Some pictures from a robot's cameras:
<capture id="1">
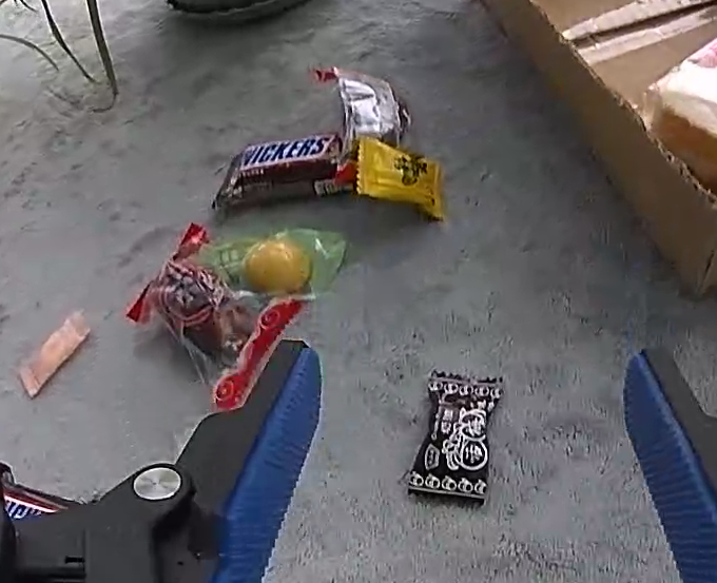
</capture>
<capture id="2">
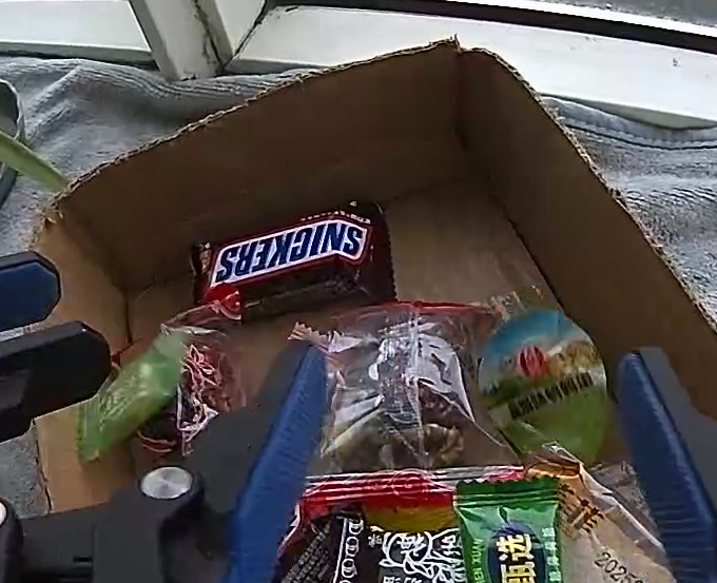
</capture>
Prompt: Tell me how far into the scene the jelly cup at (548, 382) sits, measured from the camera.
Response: 6.9in

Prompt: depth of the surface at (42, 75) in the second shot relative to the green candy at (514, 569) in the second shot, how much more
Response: 8.1in

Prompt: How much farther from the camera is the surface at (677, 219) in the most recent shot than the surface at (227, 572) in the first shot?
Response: 6.0in

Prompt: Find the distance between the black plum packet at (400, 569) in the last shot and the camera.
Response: 5.8in

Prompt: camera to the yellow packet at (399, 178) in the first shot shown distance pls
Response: 11.2in

